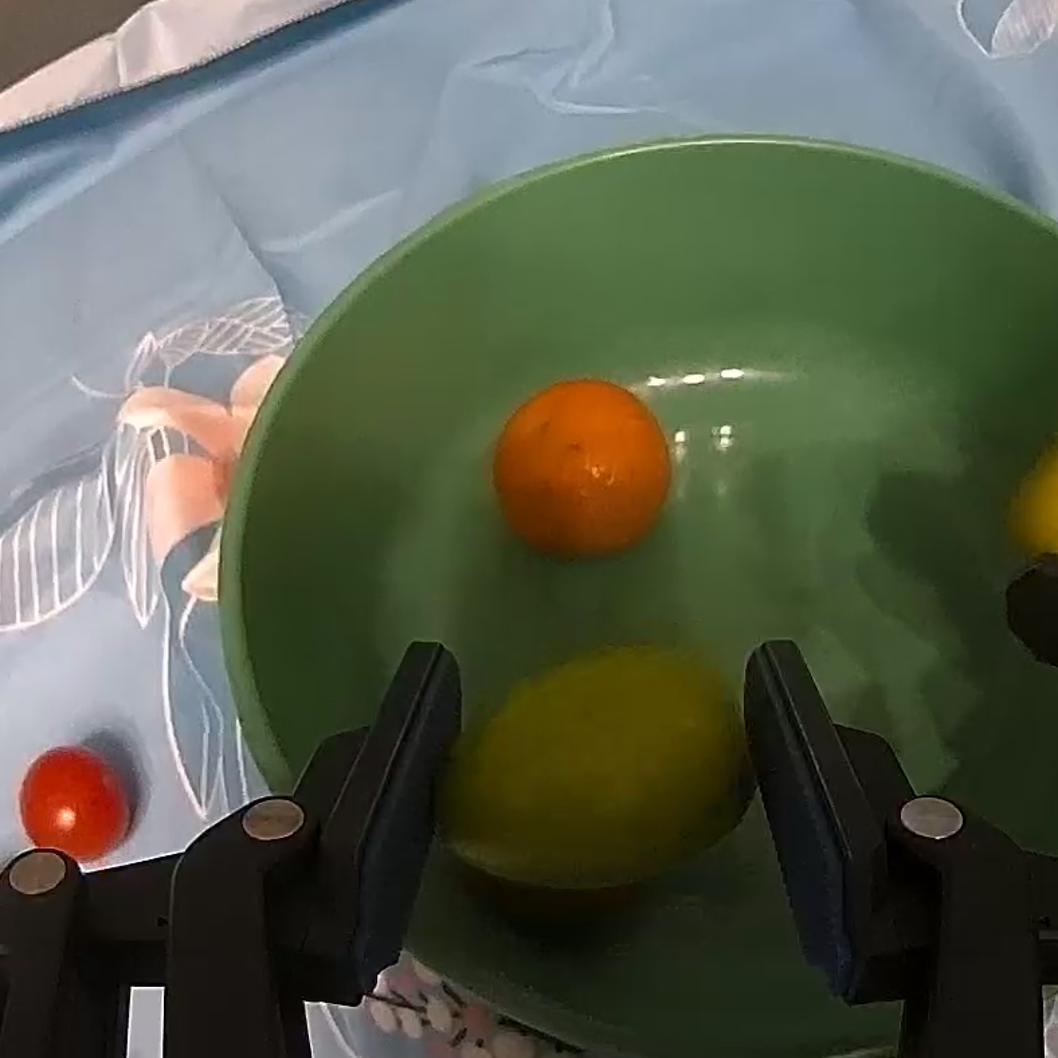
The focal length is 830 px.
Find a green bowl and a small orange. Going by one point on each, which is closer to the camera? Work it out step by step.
Green bowl: pixel (857, 339), depth ≈ 23.4 cm
Small orange: pixel (582, 454), depth ≈ 19.7 cm
Comparison: 19.7 < 23.4
Answer: small orange
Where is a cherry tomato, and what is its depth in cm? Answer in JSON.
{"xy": [74, 806], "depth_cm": 16.0}
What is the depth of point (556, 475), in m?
0.197
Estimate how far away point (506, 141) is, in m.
0.324
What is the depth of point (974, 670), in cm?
19.1
